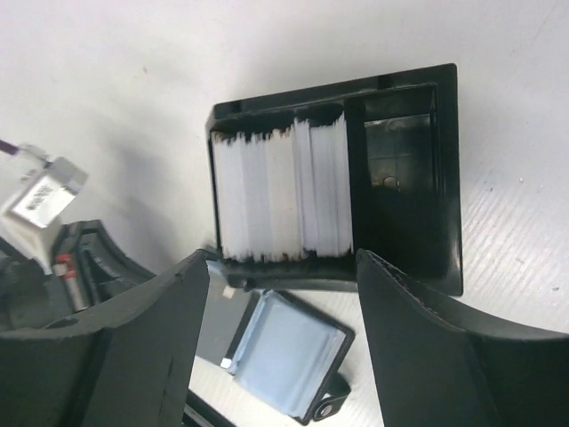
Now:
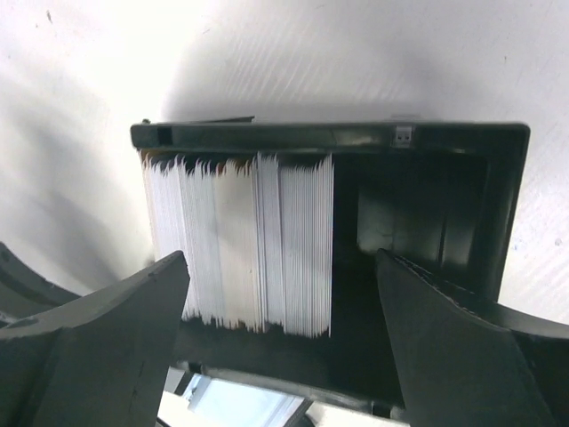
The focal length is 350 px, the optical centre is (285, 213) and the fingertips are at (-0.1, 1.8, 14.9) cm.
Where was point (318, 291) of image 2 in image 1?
[341, 219]
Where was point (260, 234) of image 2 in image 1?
[297, 180]
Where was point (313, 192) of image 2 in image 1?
[333, 143]
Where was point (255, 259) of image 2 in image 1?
[295, 201]
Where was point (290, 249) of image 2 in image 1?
[319, 189]
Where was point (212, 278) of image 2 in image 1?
[263, 222]
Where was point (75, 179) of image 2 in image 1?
[148, 185]
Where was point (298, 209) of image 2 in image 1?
[323, 157]
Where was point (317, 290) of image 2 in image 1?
[341, 218]
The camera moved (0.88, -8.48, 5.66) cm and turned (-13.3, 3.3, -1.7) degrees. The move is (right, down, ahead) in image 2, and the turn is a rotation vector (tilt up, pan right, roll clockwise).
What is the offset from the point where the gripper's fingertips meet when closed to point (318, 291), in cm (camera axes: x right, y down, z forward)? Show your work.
Same point in image 1: (341, 219)
Lens distortion: small
With the camera's turn undone = (341, 219) rotated by (13.3, -3.3, 1.7) degrees = (322, 138)
Shift in y = 138 − 291 = -153 px
Pixels from centre = 138 − 213 = -75 px
Depth = (focal length × move down − pixels from centre × move ahead) / shift = (350 × (-8.48) − (-75) × 5.66) / (-153) = (-2968 − (-424.5)) / (-153) = -2543.5 / (-153) = 16.6 cm
Right of the camera = (x − centre x) × depth / focal length = (318 − 285) × 16.6 / 350 = 1.6 cm
Down from the camera = (y − centre y) × depth / focal length = (291 − 213) × 16.6 / 350 = 3.7 cm
Offset = (right, down, depth) − fingertips = (1.6, 3.7, 16.6) − (-0.1, 1.8, 14.9) = (1.7, 1.9, 1.7) cm
Between the fingers? no
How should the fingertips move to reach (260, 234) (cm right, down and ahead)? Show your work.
Same point in image 1: (297, 180)
Lens distortion: small
With the camera's turn undone = (297, 180) rotated by (13.3, -3.3, 1.7) degrees = (279, 95)
Shift in y = 95 − 234 = -139 px
Pixels from centre = 95 − 213 = -118 px
Depth = (focal length × move down − pixels from centre × move ahead) / shift = (350 × (-8.48) − (-118) × 5.66) / (-139) = (-2968 − (-667.88)) / (-139) = -2300.12 / (-139) = 16.5 cm
Right of the camera = (x − centre x) × depth / focal length = (260 − 285) × 16.5 / 350 = -1.2 cm
Down from the camera = (y − centre y) × depth / focal length = (234 − 213) × 16.5 / 350 = 1.0 cm
Offset = (right, down, depth) − fingertips = (-1.2, 1.0, 16.5) − (-0.1, 1.8, 14.9) = (-1.1, -0.8, 1.6) cm
Between the fingers? no
